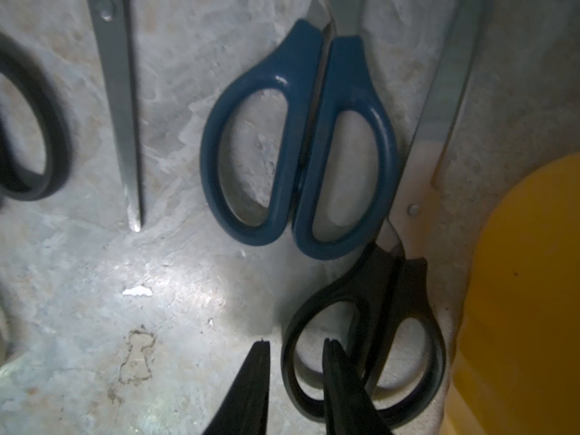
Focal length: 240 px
1. So which is further, pixel (355, 319) or the box at (547, 301)?
pixel (355, 319)
2. So which is further, pixel (17, 321) or pixel (123, 37)?
pixel (17, 321)
3. So which is further, pixel (249, 61) or pixel (56, 381)?
pixel (56, 381)
4. Can you tell how far pixel (453, 373) is from the camera, in centimeters?
approx. 10 centimeters
5. Could you work out the distance between pixel (56, 381) and the box at (547, 301), in centimeters?
approx. 18 centimeters
6. Is pixel (227, 85) nearer than 4 centimeters to the camera or not?
nope
7. Tell me the distance between pixel (227, 85) and pixel (453, 373). Give it in centimeters.
approx. 14 centimeters
